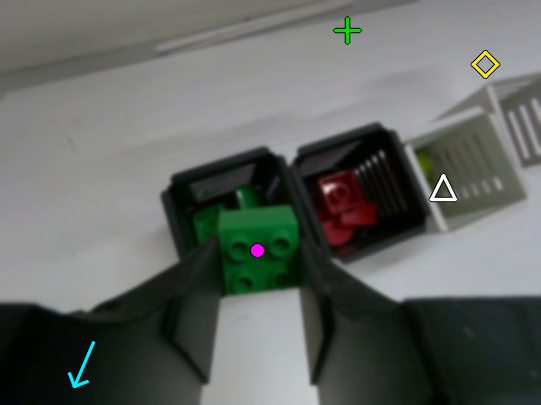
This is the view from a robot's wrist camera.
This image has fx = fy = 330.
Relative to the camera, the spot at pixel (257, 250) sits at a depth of fourteen centimetres.
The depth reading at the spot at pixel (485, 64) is thirty-nine centimetres.
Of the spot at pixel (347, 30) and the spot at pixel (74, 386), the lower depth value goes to the spot at pixel (74, 386).
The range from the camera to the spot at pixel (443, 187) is thirty-three centimetres.
